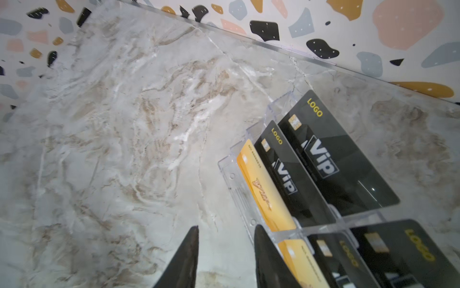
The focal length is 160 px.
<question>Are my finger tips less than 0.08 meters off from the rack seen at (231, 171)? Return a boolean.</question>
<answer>false</answer>
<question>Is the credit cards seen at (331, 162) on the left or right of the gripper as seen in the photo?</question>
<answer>Easy: right.</answer>
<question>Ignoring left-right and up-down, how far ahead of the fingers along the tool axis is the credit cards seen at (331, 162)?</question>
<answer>Approx. 4.3 centimeters.</answer>
